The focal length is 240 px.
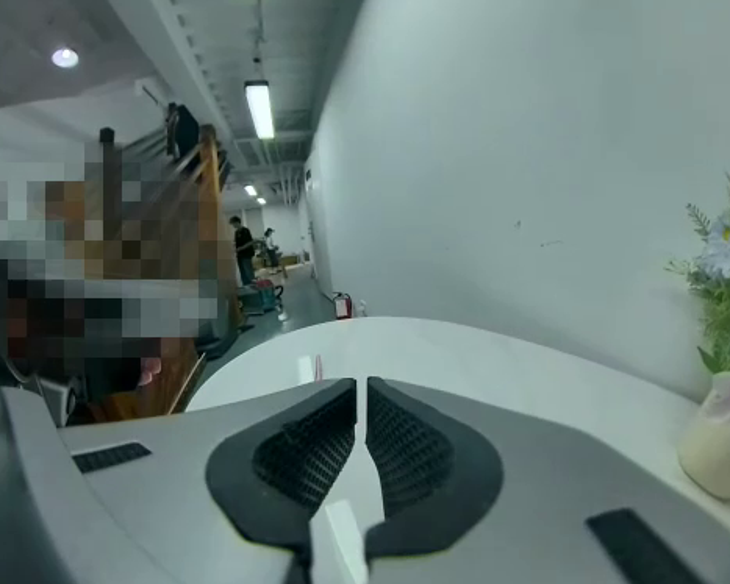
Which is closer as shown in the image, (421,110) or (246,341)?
(421,110)

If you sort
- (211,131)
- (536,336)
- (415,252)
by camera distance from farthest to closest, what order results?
(211,131) → (415,252) → (536,336)

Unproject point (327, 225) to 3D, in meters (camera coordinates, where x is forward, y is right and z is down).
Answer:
(2.605, -0.431, -0.756)

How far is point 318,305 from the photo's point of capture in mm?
3286

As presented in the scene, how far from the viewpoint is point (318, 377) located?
0.403 meters

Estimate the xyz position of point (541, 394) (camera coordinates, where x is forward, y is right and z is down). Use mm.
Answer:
(281, 248, 151)

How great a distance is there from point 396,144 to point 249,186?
170.42 inches

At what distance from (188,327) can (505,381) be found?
15.68 inches

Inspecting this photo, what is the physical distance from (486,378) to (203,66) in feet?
9.373

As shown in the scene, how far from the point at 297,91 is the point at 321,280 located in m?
2.633

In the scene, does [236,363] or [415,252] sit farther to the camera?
[415,252]

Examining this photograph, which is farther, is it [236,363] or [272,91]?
[272,91]

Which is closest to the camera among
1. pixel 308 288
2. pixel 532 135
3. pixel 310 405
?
pixel 310 405

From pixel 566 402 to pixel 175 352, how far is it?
1982mm

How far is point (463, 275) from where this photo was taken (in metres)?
0.624

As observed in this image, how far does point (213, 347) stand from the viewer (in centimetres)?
193.6

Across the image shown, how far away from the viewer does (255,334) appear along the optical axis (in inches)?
97.57

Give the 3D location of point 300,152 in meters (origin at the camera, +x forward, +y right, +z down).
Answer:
(3.635, -1.137, -2.445)

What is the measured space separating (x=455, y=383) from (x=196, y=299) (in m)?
0.356

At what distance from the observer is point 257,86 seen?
56.33 inches

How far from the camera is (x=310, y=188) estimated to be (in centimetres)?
323.8

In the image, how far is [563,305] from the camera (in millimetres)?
358

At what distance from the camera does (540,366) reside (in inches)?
13.37
